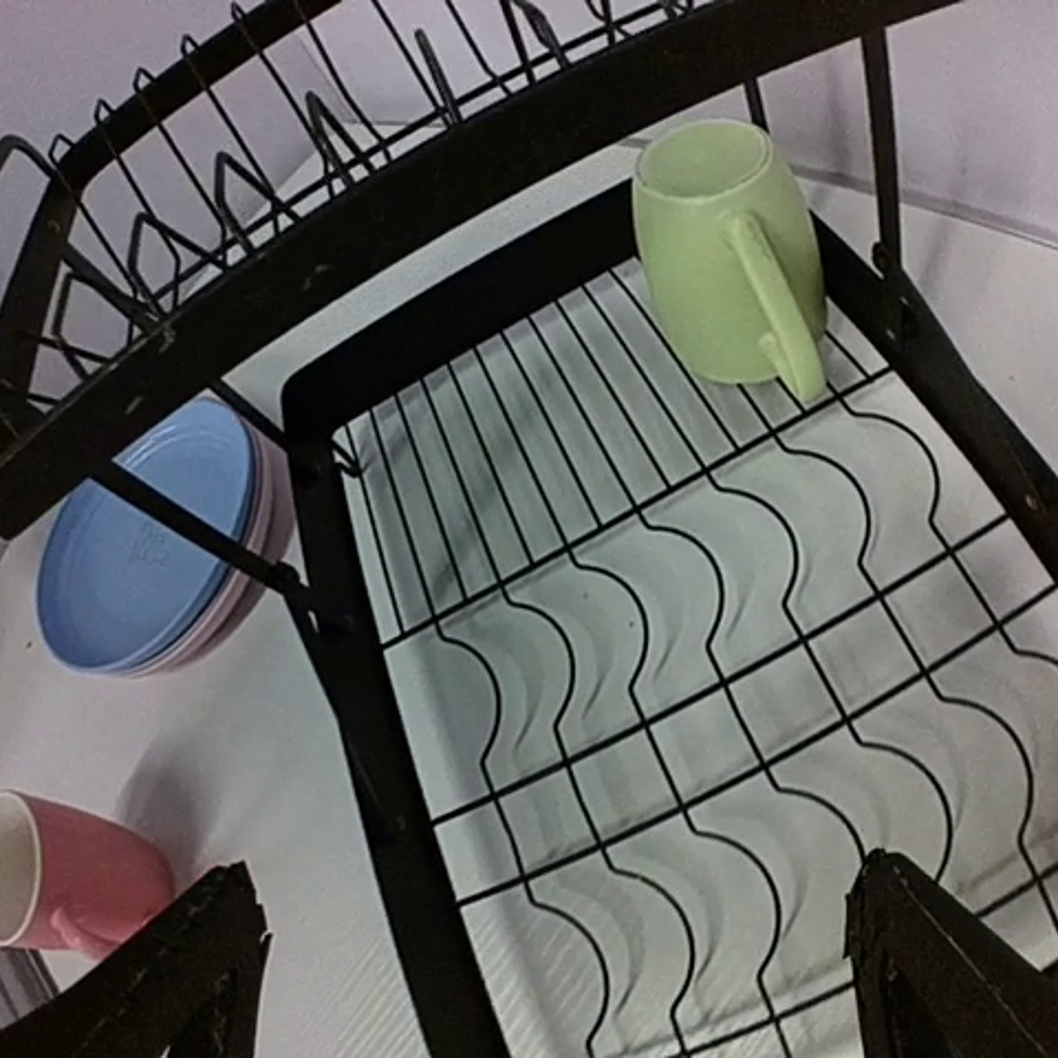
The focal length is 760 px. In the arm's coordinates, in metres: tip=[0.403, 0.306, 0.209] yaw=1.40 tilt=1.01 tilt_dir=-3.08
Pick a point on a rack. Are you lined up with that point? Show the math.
Rack: at (644, 682)
Going straight down, the gripper lands at: (736, 905)
Gap right in the image ≈ -0.030 m
Gap up in the image ≈ 0.093 m
Image right, in the arm's axes = (cos(yaw), sin(yaw)) = (cos(1.40), sin(1.40)) = (0.170, 0.985)
Image up, in the arm's axes = (-sin(yaw), cos(yaw)) = (-0.985, 0.170)
Move = gap right × image right + gap up × image up = -0.030 × (0.170, 0.985) + 0.093 × (-0.985, 0.170) = (-0.097, -0.014) m
Target = tip + move = (0.403, 0.306) + (-0.097, -0.014) = (0.306, 0.292) m
Length of the move = √((-0.097)² + (-0.014)²) = 0.098 m
Lined up (within 0.02 m)? 0.098 ≥ 0.02, so no
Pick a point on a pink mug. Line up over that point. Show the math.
Pink mug: at (60, 876)
Going straight down, the gripper lands at: (736, 905)
Gap right in the image ≈ -0.299 m
Gap up in the image ≈ -0.003 m
Image right, in the arm's axes = (cos(yaw), sin(yaw)) = (cos(1.40), sin(1.40)) = (0.170, 0.985)
Image up, in the arm's axes = (-sin(yaw), cos(yaw)) = (-0.985, 0.170)
Move = gap right × image right + gap up × image up = -0.299 × (0.170, 0.985) + (-0.003) × (-0.985, 0.170) = (-0.048, -0.295) m
Target = tip + move = (0.403, 0.306) + (-0.048, -0.295) = (0.355, 0.011) m
Length of the move = √((-0.048)² + (-0.295)²) = 0.299 m
Lined up before the move (within 0.02 m)? 0.299 ≥ 0.02, so no
